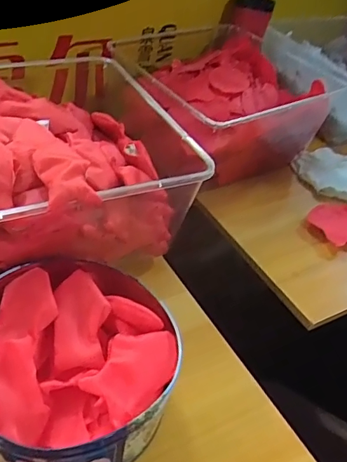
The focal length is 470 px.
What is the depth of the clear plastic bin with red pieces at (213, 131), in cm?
82.2
